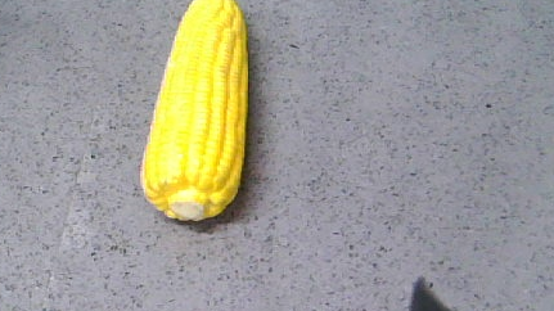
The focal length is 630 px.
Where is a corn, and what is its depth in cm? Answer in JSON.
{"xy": [194, 151], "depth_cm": 30.9}
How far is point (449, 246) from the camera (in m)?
0.318
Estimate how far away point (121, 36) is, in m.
0.438
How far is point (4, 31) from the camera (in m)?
0.447
